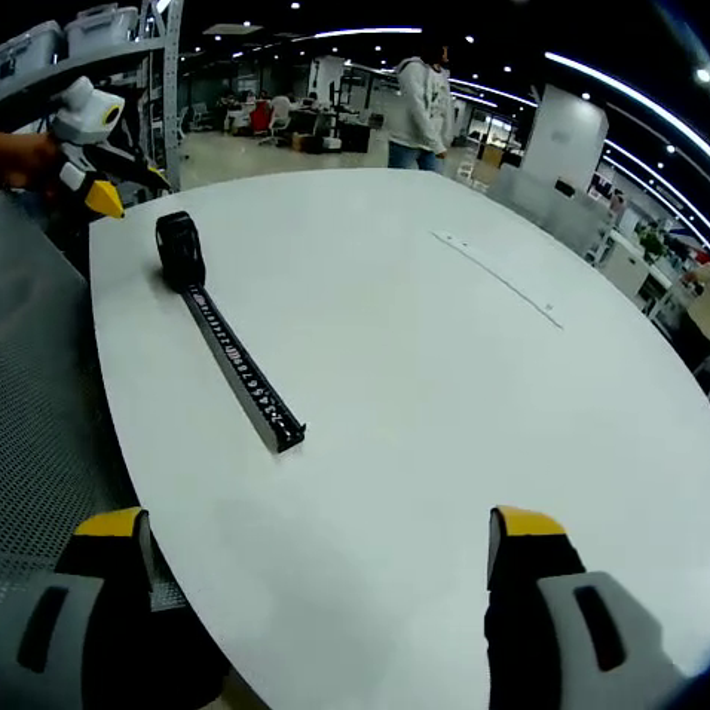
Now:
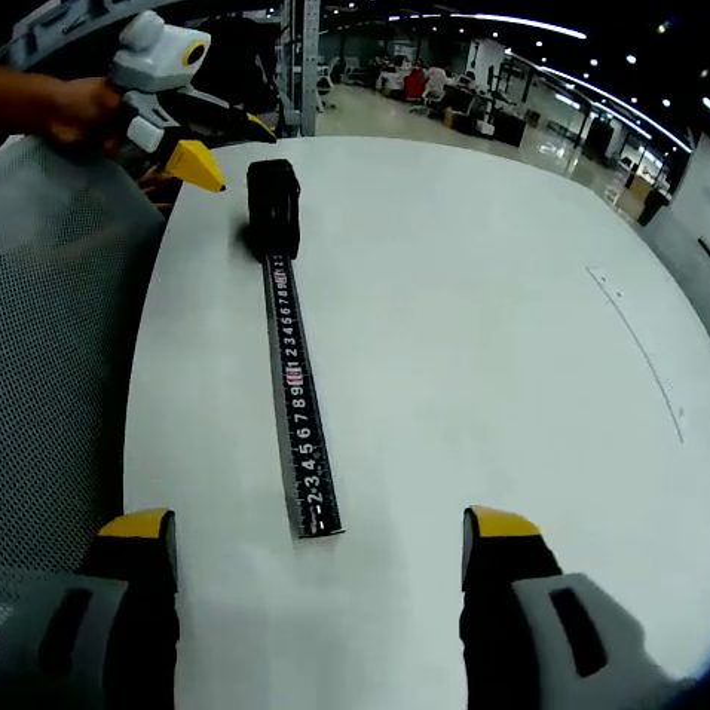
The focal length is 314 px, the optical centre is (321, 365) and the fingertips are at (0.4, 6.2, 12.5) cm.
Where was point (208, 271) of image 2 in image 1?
[140, 304]
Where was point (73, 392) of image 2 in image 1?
[50, 416]
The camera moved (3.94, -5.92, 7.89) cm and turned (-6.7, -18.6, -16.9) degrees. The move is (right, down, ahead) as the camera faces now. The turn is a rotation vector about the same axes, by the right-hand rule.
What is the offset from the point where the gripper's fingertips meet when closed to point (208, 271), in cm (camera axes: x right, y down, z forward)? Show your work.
In image 1: (140, 304)
Lens distortion: too large to triangulate
Estimated depth ≈ 27.6 cm
Right of the camera ≈ -10.7 cm
Down from the camera ≈ -9.0 cm
From the fingertips = (right, down, depth) - fingertips = (-10.7, -9.0, 27.6) - (0.4, 6.2, 12.5) = (-11.1, -15.2, 15.1) cm
Between the fingers? no
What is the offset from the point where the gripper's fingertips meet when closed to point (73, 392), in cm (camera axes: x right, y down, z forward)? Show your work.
In image 1: (50, 416)
Lens distortion: noticeable, but triangulation still works here
Corrected for the turn = (50, 416) rotated by (6.7, 18.6, 16.9) degrees = (194, 320)
Shift in x = 194 - 73 = 121 px
Pixels from centre = 194 - 321 = -127 px
Depth = (focal length × move right - pixels from centre × move ahead) / shift = (314 × 3.94 - (-127) × 7.89) / 121 = (1237.16 - (-1002.03)) / 121 = 2239.19 / 121 = 18.5 cm
Right of the camera ≈ -19.0 cm
Down from the camera ≈ 2.1 cm
From the fingertips = (right, down, depth) - fingertips = (-19.0, 2.1, 18.5) - (0.4, 6.2, 12.5) = (-19.4, -4.1, 6.0) cm
Between the fingers? no
